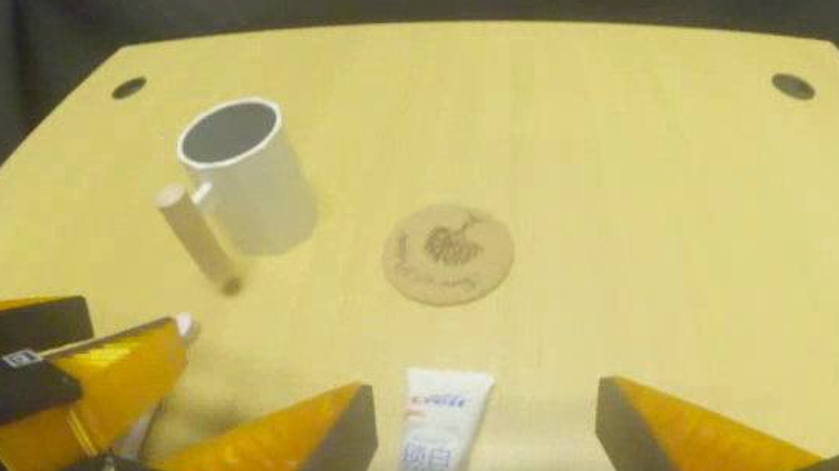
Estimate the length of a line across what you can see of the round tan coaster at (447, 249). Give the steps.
Real span ≈ 9.2 cm
Edges: (383, 254), (512, 254)
Span in pixels = 512 - 383 = 129 px
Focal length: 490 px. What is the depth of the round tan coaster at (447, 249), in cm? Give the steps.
Depth = focal length * real span / span in pixels = 490 * 9.2 / 129 = 34.9 cm
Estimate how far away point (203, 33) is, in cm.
71.3
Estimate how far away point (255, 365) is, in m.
0.271
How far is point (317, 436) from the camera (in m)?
0.105
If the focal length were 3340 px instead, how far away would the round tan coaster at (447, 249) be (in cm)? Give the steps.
Depth = focal length * real span / span in pixels = 3340 * 9.2 / 129 = 238.2 cm
